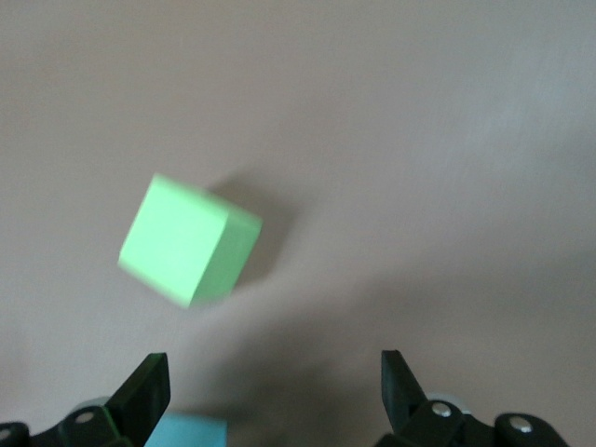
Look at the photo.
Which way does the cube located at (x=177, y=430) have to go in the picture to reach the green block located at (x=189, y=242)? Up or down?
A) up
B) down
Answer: A)
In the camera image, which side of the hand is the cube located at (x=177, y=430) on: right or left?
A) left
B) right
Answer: A)
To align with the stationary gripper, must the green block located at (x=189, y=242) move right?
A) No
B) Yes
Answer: B)
